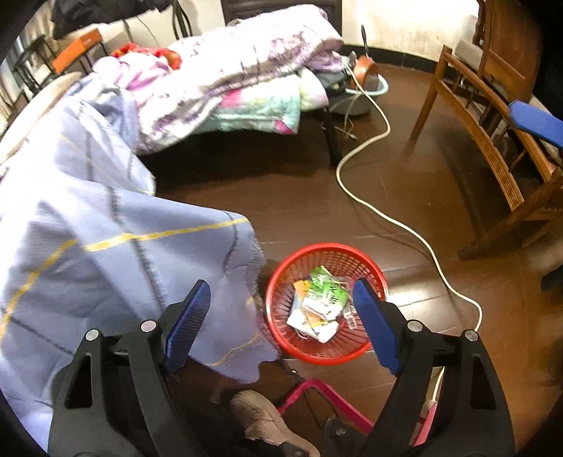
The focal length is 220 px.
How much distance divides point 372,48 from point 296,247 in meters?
1.45

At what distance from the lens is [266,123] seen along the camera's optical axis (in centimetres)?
46.6

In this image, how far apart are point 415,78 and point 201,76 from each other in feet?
4.73

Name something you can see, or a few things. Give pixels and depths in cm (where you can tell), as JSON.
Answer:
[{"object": "pale blue checked blanket", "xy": [105, 225], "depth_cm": 10.3}, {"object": "brown tiled floor", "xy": [404, 196], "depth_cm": 60.7}, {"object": "round red plastic mesh basket", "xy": [300, 348]}]

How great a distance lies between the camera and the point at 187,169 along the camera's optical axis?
726 mm

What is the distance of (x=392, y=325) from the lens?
0.07 meters

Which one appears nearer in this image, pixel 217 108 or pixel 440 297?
pixel 217 108

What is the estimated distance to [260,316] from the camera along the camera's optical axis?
1.130 feet

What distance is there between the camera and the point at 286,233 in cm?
58.7

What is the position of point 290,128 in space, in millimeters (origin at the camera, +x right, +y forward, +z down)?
(18, 471, -226)

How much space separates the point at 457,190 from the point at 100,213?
36.47 inches

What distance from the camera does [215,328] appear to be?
0.596 ft

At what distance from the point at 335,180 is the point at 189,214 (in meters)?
0.54

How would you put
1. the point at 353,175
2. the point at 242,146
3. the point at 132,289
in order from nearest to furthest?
the point at 132,289 → the point at 353,175 → the point at 242,146

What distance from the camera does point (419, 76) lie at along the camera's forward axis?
41.03 inches

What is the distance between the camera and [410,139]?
726 millimetres

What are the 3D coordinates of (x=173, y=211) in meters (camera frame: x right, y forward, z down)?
(-0.098, 0.177, -0.012)

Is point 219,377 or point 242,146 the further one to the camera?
point 242,146
